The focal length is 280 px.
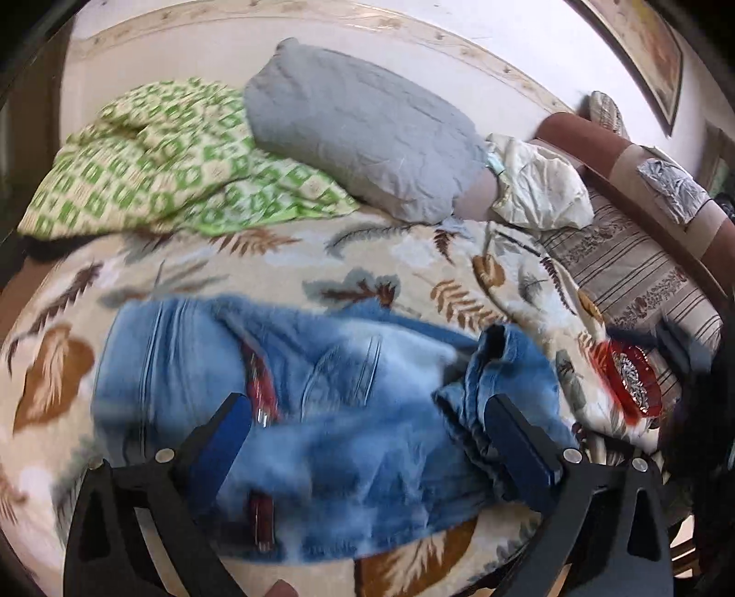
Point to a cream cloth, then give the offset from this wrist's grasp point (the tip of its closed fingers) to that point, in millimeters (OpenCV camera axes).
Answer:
(536, 193), offset (535, -418, 574)

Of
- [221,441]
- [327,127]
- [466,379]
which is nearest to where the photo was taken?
[221,441]

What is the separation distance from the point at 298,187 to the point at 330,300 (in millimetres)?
278

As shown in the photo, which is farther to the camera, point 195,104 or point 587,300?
point 587,300

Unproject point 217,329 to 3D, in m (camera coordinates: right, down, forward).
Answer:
(-0.111, 0.010, 0.191)

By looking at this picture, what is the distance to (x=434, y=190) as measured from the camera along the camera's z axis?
0.526m

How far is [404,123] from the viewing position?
1.647ft

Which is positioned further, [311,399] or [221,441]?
[311,399]

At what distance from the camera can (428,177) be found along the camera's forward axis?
1.698 ft

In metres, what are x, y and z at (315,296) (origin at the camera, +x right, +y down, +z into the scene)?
(-0.064, -0.025, 0.354)

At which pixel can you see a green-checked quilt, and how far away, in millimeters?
(161, 160), 331 millimeters

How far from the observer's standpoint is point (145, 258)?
311mm

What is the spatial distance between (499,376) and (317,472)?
0.185 meters

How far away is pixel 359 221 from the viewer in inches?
21.36

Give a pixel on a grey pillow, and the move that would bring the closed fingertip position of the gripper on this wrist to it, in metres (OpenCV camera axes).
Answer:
(367, 132), offset (0.004, -0.400, 0.347)

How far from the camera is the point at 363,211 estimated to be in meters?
0.576

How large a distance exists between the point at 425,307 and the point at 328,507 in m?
0.296

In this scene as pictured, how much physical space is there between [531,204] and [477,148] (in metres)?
0.262

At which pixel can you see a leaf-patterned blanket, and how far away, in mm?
(389, 257), 469 mm

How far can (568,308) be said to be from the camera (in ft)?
1.728

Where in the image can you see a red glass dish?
(637, 385)

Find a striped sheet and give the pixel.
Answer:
(644, 279)

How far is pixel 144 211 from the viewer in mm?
322
